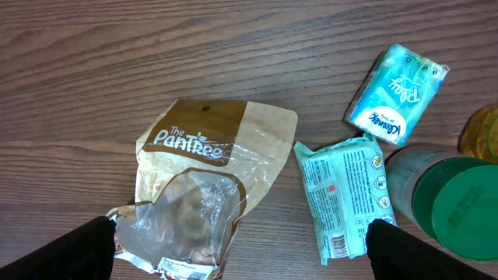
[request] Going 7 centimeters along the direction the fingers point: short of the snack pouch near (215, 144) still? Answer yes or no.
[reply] Yes.
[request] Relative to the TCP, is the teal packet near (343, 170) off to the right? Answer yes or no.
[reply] Yes.
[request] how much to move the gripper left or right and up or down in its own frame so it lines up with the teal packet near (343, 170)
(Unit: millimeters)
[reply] 84 millimeters to the right / 46 millimeters down.
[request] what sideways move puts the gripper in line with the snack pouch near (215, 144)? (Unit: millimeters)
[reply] 25 millimeters to the left.
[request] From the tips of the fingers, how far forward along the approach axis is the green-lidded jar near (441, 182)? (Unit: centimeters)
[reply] About 6.8 centimeters.
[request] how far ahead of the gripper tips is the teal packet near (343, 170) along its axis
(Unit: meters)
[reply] About 0.118 meters.
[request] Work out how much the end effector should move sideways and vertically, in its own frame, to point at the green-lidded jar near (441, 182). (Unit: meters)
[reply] 0.129 meters to the right / 0.024 meters down.
